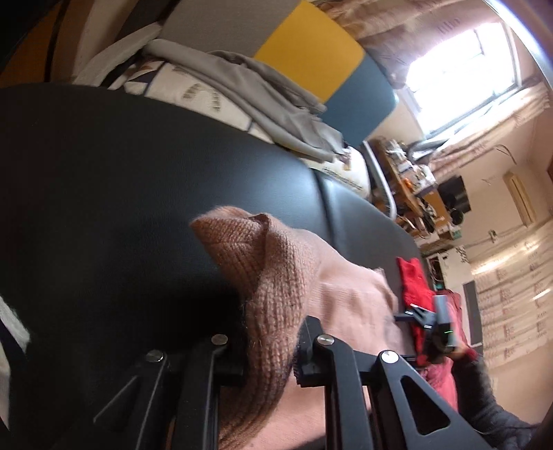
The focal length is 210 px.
* **the point at (120, 192) camera distance:** 193 millimeters
* **the point at (107, 292) camera range:** 153 millimeters
* **the point at (248, 162)/the point at (369, 159) closer to camera:** the point at (248, 162)
